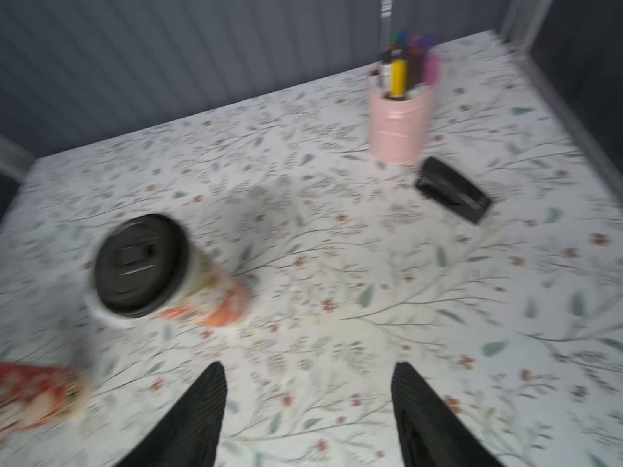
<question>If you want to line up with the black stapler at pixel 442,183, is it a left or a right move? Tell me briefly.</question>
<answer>My answer: right.</answer>
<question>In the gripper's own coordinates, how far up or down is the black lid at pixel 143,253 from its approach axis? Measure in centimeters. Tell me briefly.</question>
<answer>It's 2.7 centimeters down.</answer>
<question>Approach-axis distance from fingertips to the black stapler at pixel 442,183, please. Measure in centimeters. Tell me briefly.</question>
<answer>The black stapler at pixel 442,183: 27.8 centimeters.</answer>
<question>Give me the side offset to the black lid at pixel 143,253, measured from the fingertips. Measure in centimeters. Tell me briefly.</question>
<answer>Estimate: 14.2 centimeters to the left.</answer>
